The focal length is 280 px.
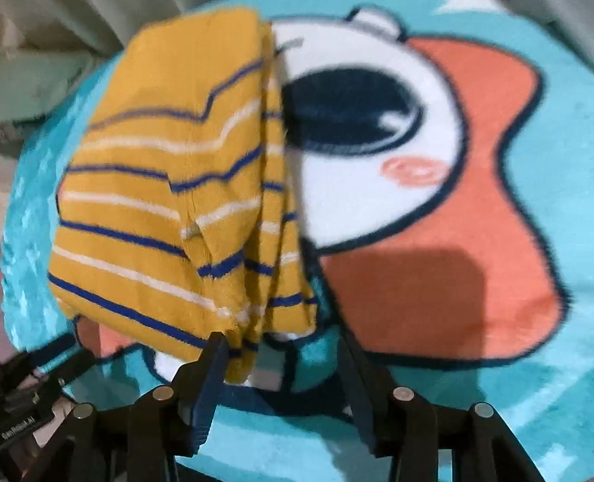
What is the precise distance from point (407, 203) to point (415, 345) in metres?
0.081

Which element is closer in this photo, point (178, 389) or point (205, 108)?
point (178, 389)

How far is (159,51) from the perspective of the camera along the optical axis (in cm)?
17.1

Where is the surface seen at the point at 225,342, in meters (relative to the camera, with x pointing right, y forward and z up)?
(-0.029, 0.107, -0.041)

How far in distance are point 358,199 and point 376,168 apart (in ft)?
0.075

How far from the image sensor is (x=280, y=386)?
6.30 inches

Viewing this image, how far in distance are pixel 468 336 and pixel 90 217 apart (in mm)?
242

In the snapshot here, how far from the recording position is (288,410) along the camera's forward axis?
0.512ft

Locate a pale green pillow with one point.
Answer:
(3,91)

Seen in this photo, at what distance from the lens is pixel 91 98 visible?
0.972ft

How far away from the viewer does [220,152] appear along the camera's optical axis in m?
0.131

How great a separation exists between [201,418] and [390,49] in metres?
0.242

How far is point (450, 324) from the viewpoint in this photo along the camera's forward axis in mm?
136

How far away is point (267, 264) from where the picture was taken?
140mm

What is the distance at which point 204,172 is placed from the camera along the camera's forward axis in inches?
5.11

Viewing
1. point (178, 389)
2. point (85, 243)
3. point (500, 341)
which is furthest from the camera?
point (85, 243)

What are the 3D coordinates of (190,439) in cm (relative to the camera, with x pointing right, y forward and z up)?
(-2.8, 5.8, -5.3)
